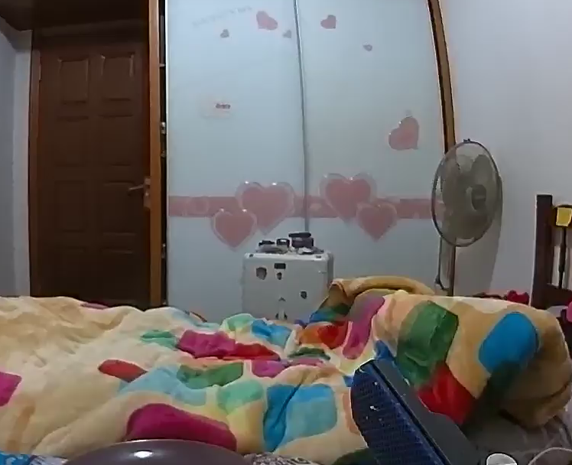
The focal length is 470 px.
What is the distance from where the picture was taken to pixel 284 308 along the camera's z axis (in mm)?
1941

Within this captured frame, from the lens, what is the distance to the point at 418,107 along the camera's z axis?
7.802 feet

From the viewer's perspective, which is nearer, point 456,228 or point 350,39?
point 456,228

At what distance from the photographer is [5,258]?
99.98 inches

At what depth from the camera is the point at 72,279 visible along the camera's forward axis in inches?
108.58

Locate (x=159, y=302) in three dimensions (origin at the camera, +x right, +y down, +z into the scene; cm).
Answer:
(-61.0, 34.3, 223.1)

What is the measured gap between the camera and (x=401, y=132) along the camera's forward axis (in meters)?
2.370

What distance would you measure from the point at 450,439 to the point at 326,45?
2.439m

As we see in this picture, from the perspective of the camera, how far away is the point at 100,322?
107.6 centimetres

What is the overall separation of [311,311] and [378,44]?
4.628 ft

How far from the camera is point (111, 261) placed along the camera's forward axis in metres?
2.773

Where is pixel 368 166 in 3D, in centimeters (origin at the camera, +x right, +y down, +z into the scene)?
(42.7, -32.5, 235.6)

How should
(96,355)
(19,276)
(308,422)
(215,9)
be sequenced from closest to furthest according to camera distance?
1. (308,422)
2. (96,355)
3. (215,9)
4. (19,276)

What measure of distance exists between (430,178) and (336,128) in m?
0.561

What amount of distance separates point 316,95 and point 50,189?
5.717 feet

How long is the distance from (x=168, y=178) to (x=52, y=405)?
1.727 m

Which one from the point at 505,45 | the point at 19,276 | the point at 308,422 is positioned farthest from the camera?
the point at 19,276

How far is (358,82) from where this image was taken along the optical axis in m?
2.335

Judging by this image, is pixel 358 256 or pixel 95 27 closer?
pixel 358 256

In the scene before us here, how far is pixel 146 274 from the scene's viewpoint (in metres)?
2.789

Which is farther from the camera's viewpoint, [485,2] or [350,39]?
[350,39]

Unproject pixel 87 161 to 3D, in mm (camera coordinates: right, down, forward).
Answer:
(-1223, -450, 2745)

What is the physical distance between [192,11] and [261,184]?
0.970 meters
